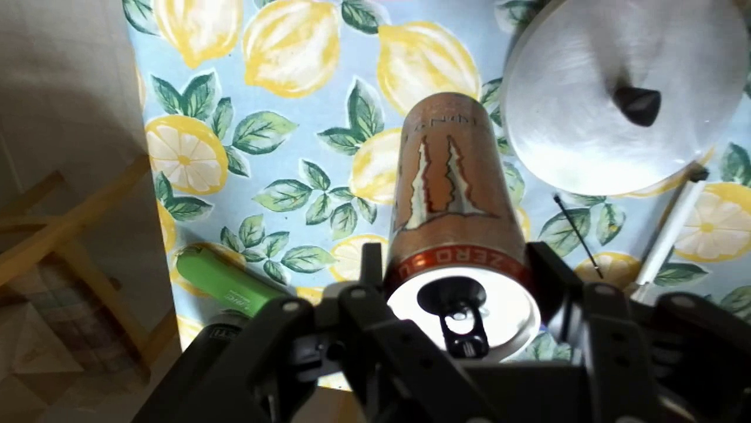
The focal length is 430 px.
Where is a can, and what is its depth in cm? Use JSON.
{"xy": [457, 238], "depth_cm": 14.2}
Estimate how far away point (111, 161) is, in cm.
126.9
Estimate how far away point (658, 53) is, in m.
0.275
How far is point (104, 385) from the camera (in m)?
1.050
